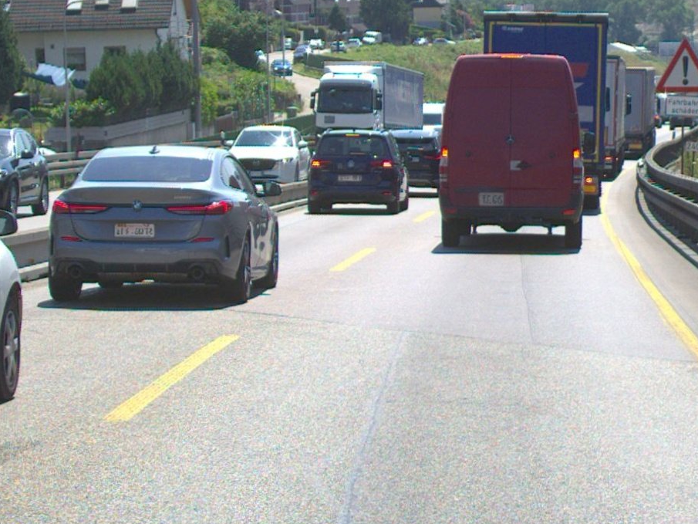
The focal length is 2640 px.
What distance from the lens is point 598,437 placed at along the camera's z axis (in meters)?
13.5

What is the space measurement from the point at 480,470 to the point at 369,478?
60 centimetres

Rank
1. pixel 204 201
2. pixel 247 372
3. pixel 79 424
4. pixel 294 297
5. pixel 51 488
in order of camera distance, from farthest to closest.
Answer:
pixel 294 297 → pixel 204 201 → pixel 247 372 → pixel 79 424 → pixel 51 488

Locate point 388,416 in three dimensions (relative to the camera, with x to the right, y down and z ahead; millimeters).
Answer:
(217, 846, 14606)

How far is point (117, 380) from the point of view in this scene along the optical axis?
1658 cm

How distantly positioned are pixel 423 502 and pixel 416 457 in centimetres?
160

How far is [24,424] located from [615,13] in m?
41.0

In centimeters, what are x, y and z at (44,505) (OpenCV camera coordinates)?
(-125, 99, 1095)

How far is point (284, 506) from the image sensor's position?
10990 mm

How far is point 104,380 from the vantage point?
1639 centimetres

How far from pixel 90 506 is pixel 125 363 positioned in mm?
6743

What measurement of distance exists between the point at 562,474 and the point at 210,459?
1.70m

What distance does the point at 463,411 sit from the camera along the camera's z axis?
14691 mm

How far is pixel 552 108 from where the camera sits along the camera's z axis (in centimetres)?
3507

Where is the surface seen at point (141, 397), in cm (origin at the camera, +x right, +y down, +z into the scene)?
(-120, 78, 1540)

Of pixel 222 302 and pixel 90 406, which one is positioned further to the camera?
pixel 222 302

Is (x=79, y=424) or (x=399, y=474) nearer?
(x=399, y=474)

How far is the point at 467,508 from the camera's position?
10.9 m

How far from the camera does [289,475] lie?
11956 mm

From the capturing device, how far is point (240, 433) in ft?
44.8

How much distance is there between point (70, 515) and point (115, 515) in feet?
0.59

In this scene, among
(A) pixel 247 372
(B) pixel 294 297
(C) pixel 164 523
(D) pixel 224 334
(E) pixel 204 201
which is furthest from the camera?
(B) pixel 294 297

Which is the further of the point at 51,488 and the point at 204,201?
the point at 204,201
